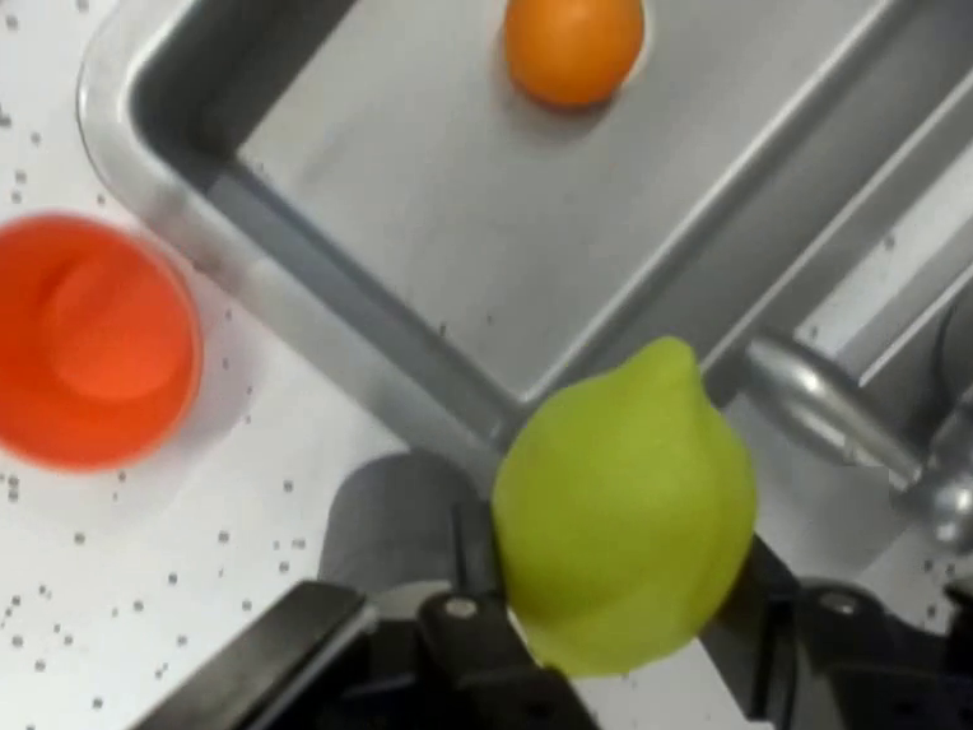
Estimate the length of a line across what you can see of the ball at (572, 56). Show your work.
True size ≈ 3.8 cm
Endpoints: (503, 56), (639, 56)
Size in the image = 639 - 503 = 136 px
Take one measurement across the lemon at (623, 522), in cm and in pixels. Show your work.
True size ≈ 4.5 cm
Endpoints: (555, 392), (687, 642)
Size in the image = √((687 - 555)² + (642 - 392)²) = 283 px
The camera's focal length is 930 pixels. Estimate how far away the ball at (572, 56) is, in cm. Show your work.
Distance from the camera = focal length × true size / size in the image = 930 × 3.8 / 136 = 26.0 cm
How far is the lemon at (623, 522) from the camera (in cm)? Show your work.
Distance from the camera = focal length × true size / size in the image = 930 × 4.5 / 283 = 14.8 cm
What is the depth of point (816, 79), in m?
0.279
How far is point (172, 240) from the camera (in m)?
0.236
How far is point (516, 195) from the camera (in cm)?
28.8
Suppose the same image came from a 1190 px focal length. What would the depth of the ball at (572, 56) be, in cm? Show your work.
Distance from the camera = focal length × true size / size in the image = 1190 × 3.8 / 136 = 33.2 cm
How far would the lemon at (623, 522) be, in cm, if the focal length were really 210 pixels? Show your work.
Distance from the camera = focal length × true size / size in the image = 210 × 4.5 / 283 = 3.3 cm
